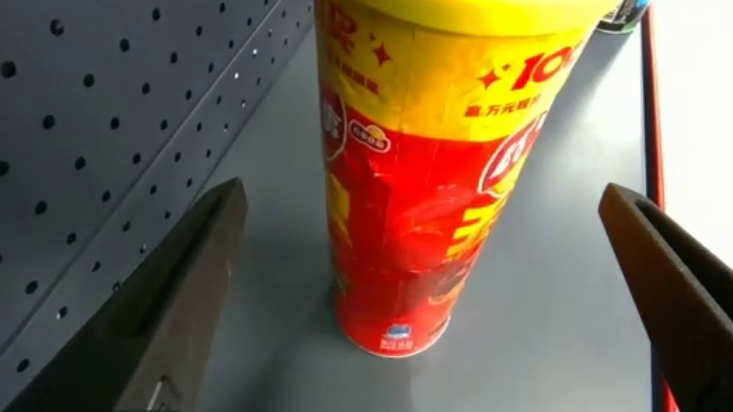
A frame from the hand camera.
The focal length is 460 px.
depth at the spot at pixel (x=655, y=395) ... 22.7 cm.
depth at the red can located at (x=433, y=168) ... 11.2 cm.
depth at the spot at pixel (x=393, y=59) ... 9.0 cm.
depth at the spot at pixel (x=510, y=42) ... 8.2 cm.
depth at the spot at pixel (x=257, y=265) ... 27.6 cm.
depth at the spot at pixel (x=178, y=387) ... 8.5 cm.
